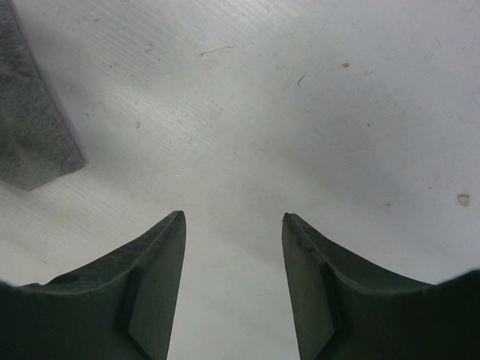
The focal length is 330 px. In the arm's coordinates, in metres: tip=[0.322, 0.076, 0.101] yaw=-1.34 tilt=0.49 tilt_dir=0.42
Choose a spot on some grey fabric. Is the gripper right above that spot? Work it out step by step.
Grey fabric: pixel (8, 138)
Spot straight below the gripper: (247, 155)
Offset right in the picture ≈ -0.180 m
Offset up in the picture ≈ 0.009 m
Picture right, in the arm's axes = (cos(yaw), sin(yaw)) = (cos(-1.34), sin(-1.34)) = (0.229, -0.973)
Picture up, in the arm's axes = (-sin(yaw), cos(yaw)) = (0.973, 0.229)
Move = offset right * picture right + offset up * picture up = -0.180 * (0.229, -0.973) + 0.009 * (0.973, 0.229) = (-0.032, 0.177) m
Goal = tip + move = (0.322, 0.076) + (-0.032, 0.177) = (0.290, 0.253) m
Length of the move = sqrt((-0.032)^2 + 0.177^2) = 0.180 m
Lined up (within 0.02 m)? 0.180 >= 0.02, so no
